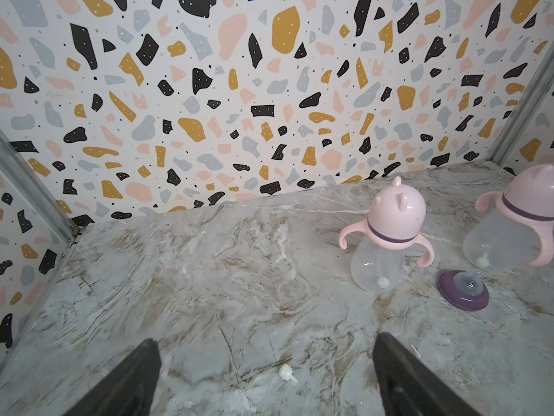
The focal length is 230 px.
Need depth of the small white straw weight at <284, 371> from the camera.
1: 12.4 inches
2: 3.7 inches
3: 22.5 inches
4: 6.8 inches
1
Need depth of point <248, 199> from the camera.
1: 43.1 inches
2: 24.0 inches
2
Tell me the distance between the camera and point <133, 322>.
1: 14.8 inches
2: 7.9 inches
1
am i right that point <443, 266> is further from camera than point <264, 399>
1: Yes
2: No
1
